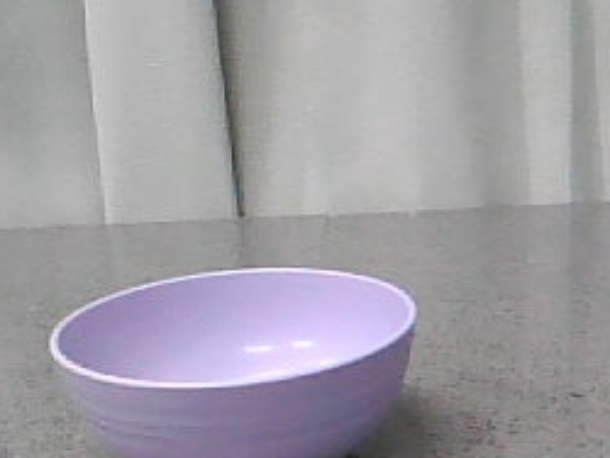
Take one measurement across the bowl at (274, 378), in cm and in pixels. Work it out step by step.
Real size ≈ 11.3 cm
Opposite edges: (64, 378), (401, 378)
Size in the image = 401 - 64 = 337 px
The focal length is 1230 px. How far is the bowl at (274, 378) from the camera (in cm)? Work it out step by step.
Depth = focal length * real size / size in the image = 1230 * 11.3 / 337 = 41.2 cm
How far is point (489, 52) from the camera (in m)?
0.835
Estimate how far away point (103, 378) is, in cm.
39.5
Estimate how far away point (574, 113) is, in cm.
85.6
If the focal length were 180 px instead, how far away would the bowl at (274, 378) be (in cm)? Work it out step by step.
Depth = focal length * real size / size in the image = 180 * 11.3 / 337 = 6.0 cm
